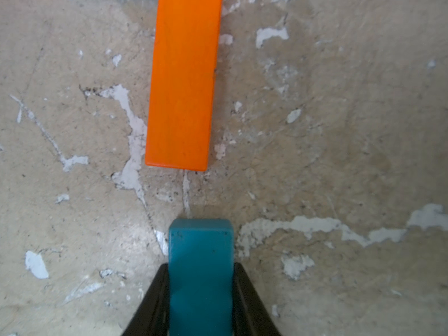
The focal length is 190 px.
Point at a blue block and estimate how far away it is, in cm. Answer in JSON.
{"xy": [201, 241], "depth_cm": 8.4}
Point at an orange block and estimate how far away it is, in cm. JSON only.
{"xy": [188, 15], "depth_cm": 8.4}
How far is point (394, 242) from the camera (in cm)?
9.1
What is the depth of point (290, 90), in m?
0.095
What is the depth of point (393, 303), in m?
0.092
